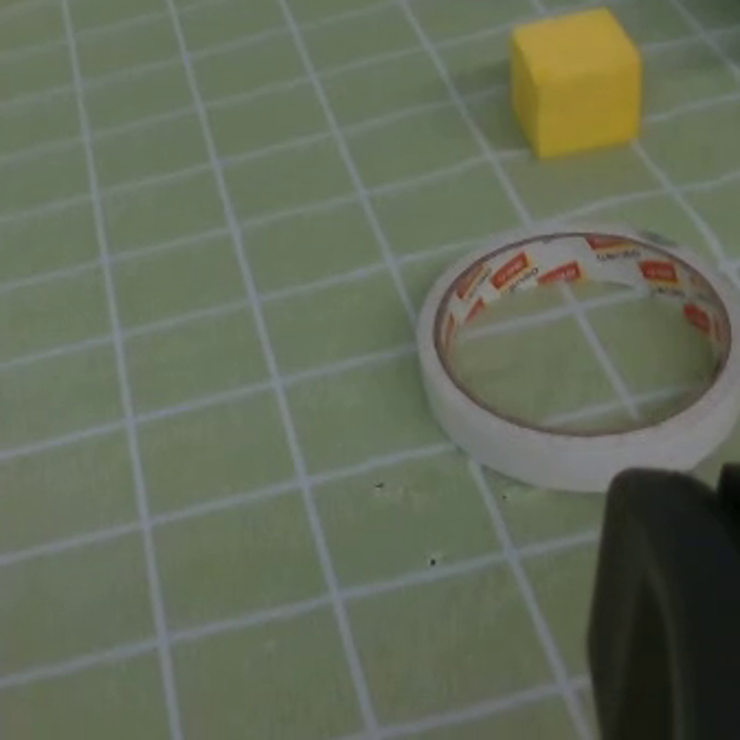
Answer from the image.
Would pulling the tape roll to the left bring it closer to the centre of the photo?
yes

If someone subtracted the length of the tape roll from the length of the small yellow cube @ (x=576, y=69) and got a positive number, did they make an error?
yes

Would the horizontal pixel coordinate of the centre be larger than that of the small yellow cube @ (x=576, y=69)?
no

